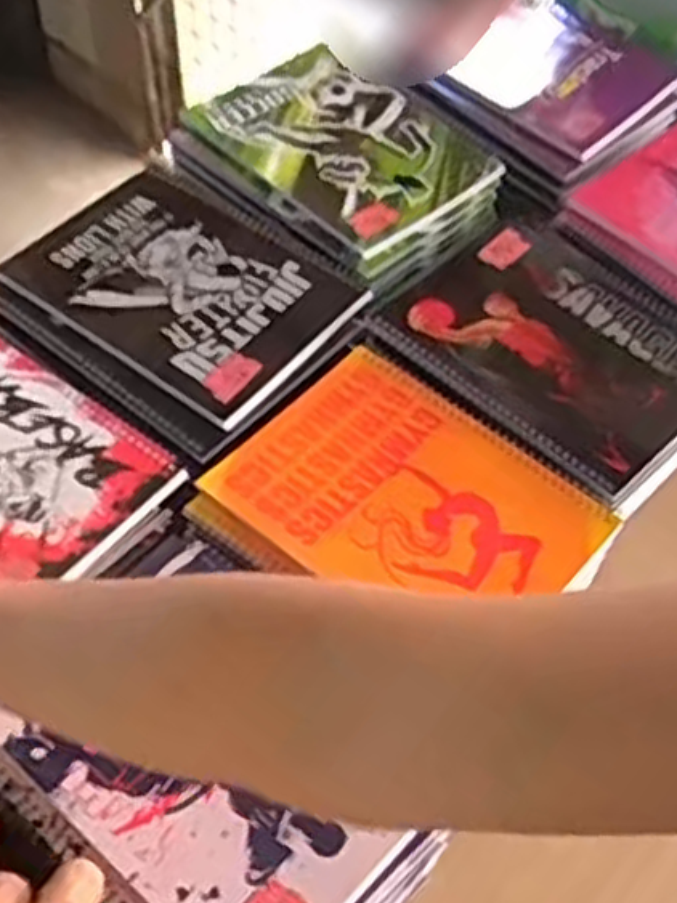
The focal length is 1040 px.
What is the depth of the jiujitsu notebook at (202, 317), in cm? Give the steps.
Endpoints: (0, 269), (365, 301)
True size ≈ 24.3 cm
Size in the image = √((365 − 0)² + (301 − 269)²) = 366 px
Distance from the camera = focal length × true size ÷ size in the image = 1040 × 24.3 ÷ 366 = 69.0 cm
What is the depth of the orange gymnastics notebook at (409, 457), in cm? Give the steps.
Endpoints: (302, 392), (587, 585)
True size ≈ 19.4 cm
Size in the image = √((587 − 302)² + (585 − 392)²) = 344 px
Distance from the camera = focal length × true size ÷ size in the image = 1040 × 19.4 ÷ 344 = 58.7 cm
